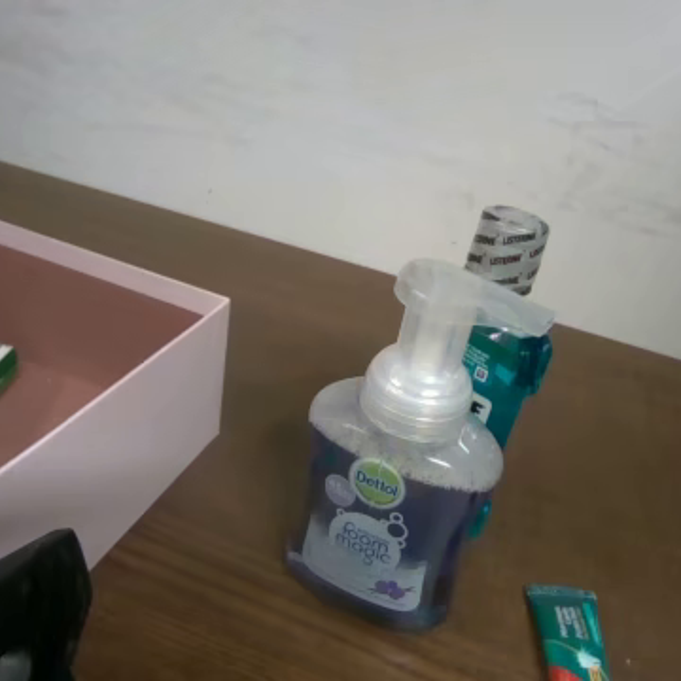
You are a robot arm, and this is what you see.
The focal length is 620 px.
<question>Is the left half of the image free of the toothpaste tube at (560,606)?</question>
<answer>yes</answer>
<question>If the robot clears objects from left to right in the image, which does it pick first, the toothpaste tube or the pump soap bottle at (409,460)?</question>
<answer>the pump soap bottle</answer>
